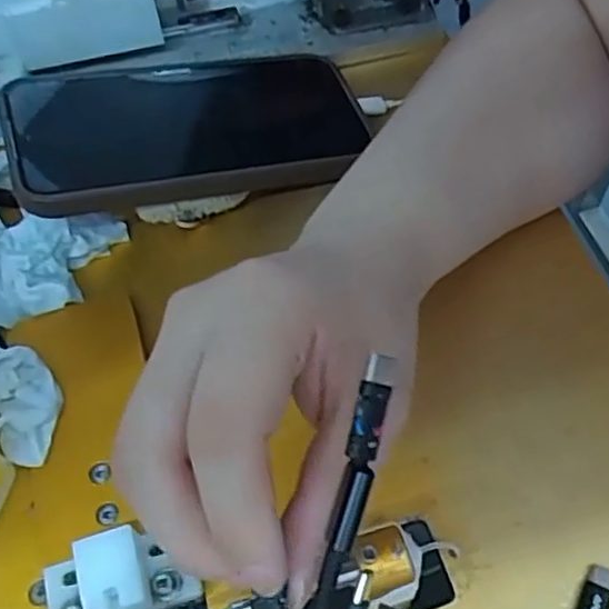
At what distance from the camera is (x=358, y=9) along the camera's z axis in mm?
399

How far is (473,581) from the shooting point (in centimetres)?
25.9

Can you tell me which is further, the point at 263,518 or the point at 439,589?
the point at 439,589

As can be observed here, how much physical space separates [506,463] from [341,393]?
118 millimetres

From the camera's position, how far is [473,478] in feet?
0.912

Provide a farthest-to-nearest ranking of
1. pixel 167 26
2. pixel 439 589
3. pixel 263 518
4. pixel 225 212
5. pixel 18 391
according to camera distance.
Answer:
1. pixel 167 26
2. pixel 225 212
3. pixel 18 391
4. pixel 439 589
5. pixel 263 518

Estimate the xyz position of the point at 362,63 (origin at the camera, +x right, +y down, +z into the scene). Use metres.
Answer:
(0.031, -0.128, 0.397)

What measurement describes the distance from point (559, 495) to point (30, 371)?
0.205 m

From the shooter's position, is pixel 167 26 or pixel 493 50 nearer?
pixel 493 50

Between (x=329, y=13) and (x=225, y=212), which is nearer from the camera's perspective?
(x=225, y=212)

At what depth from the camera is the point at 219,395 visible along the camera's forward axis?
16.0cm

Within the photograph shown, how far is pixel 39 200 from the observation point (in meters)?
0.297

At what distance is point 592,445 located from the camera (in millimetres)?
283

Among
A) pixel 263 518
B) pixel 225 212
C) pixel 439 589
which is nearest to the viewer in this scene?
pixel 263 518

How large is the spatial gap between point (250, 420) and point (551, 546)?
15.5 cm

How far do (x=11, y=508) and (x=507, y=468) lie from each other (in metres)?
0.187

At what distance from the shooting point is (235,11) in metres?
0.401

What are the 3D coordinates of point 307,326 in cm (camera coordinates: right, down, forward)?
(0.1, 0.5, 17.5)

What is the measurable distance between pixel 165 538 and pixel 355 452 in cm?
4.8

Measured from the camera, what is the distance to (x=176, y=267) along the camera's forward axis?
1.127ft

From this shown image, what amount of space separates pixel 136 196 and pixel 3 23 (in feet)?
0.393

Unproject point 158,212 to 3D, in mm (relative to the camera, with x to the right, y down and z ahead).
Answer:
(-64, -40, 327)

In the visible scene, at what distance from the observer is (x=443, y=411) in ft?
0.952
